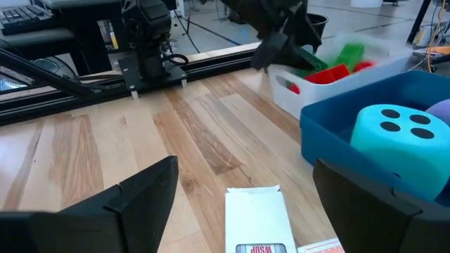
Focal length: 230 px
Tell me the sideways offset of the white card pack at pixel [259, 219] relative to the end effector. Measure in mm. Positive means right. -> +22
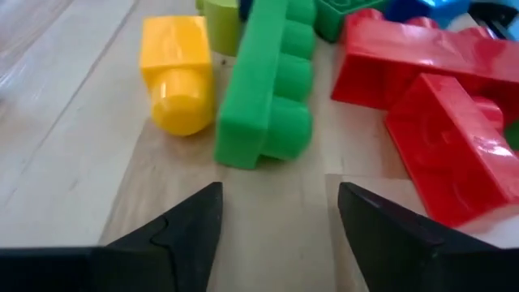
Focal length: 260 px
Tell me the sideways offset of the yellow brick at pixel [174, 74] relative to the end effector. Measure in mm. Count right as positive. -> -47
